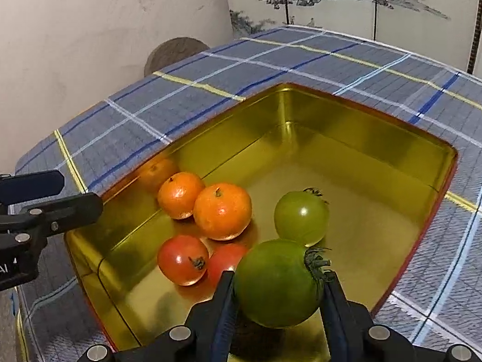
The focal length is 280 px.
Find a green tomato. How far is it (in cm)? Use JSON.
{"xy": [301, 212], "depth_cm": 16.7}
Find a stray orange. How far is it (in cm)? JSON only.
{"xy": [222, 212], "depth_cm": 17.8}
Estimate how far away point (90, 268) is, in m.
0.169
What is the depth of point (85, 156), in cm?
29.9
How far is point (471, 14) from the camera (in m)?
0.505
